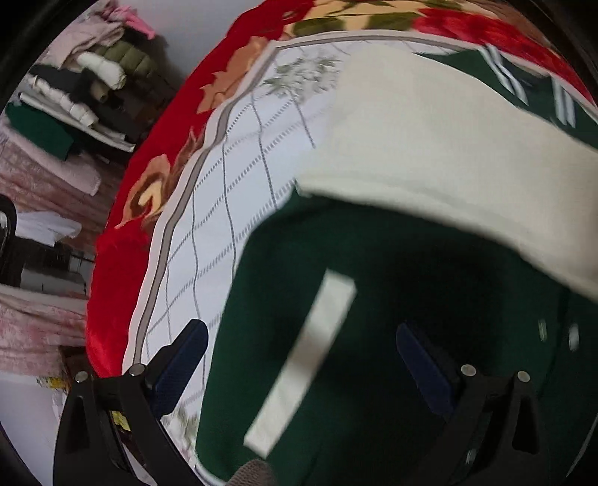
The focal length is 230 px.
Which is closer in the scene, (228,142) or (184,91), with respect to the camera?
(228,142)

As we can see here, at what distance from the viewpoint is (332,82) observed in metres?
0.23

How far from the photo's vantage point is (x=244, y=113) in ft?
0.90

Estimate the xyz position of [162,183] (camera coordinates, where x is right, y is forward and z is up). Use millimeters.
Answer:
(-212, 304, 106)

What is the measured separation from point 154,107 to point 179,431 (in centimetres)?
172.6

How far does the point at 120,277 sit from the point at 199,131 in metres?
0.27

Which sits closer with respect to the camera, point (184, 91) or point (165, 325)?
point (165, 325)

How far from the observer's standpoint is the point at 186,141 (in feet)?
1.02

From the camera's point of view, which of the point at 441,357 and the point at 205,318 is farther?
the point at 205,318

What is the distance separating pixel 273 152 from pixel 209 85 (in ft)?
0.98

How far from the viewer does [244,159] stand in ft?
0.80

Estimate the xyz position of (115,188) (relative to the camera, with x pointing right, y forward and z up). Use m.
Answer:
(-1.140, 1.065, 0.387)

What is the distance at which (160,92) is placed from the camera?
1074mm

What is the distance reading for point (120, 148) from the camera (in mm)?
771

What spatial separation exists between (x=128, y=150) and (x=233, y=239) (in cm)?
105.5

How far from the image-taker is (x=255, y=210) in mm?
218

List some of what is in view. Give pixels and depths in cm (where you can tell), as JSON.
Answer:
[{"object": "white quilted sheet", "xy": [239, 179], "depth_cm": 23.7}, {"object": "cream sleeve", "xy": [429, 148]}, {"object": "cream pocket strip", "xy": [306, 359]}, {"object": "red floral blanket", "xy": [123, 261], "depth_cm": 29.3}, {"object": "green-and-cream jacket", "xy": [373, 299]}]

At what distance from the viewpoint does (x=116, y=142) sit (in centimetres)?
73.4
